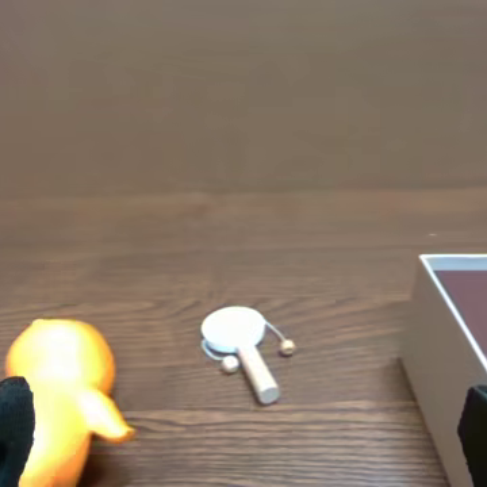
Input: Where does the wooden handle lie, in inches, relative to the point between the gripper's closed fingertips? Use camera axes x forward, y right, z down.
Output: (7.8, 0.4, 2.4)
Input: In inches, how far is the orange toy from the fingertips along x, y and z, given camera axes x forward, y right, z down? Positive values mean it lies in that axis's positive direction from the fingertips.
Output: (6.6, -4.5, 1.3)
